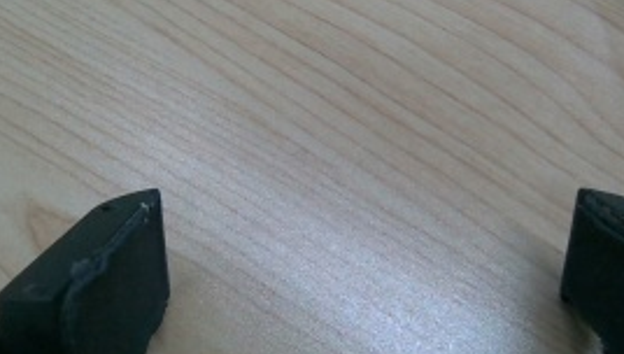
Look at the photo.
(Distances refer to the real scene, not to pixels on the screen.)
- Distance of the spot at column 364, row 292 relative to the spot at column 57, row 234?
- They're about 68 millimetres apart.
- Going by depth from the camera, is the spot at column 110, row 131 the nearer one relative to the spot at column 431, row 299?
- no
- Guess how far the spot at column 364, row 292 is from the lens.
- It's roughly 103 millimetres from the lens.
